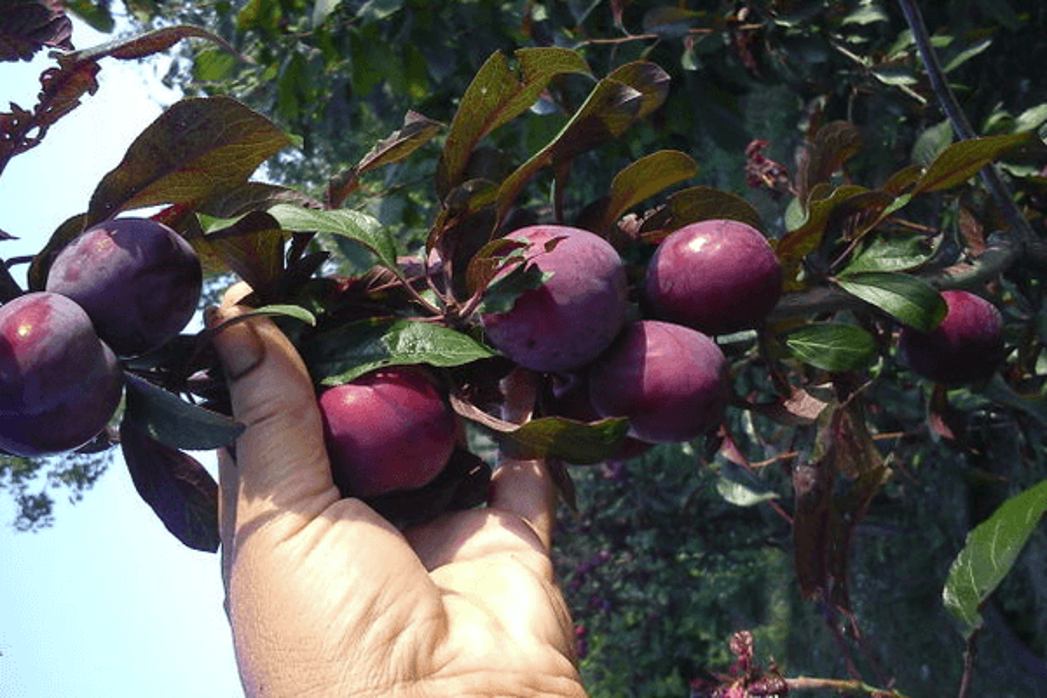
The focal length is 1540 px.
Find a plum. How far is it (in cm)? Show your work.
Position in the image: (131, 281)
Endpoints: (58, 253), (196, 307)
Span in the image = sqrt((196 - 58)^2 + (307 - 253)^2) = 148 px
True span ≈ 4.0 cm
Distance from the camera = focal length * true span / span in the image = 1540 * 4.0 / 148 = 41.6 cm
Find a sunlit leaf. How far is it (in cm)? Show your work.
Position in the image: (187, 156)
Endpoints: (88, 210), (269, 121)
Span in the image = sqrt((269 - 88)^2 + (210 - 121)^2) = 202 px
True span ≈ 5.8 cm
Distance from the camera = focal length * true span / span in the image = 1540 * 5.8 / 202 = 44.2 cm
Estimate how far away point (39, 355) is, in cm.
39.7
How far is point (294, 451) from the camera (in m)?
0.45
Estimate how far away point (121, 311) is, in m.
0.42
